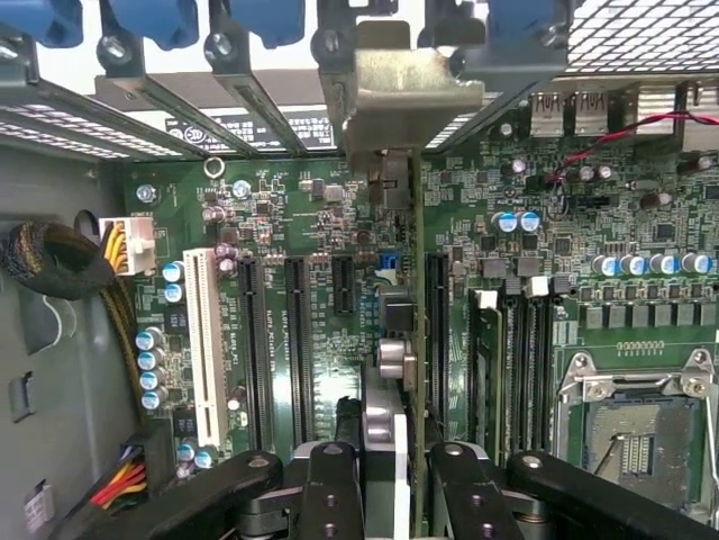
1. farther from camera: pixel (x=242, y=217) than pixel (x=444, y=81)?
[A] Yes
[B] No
[A]
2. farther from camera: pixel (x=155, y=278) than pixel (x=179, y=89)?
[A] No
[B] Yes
[B]
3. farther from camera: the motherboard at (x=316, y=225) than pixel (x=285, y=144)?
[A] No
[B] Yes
[B]
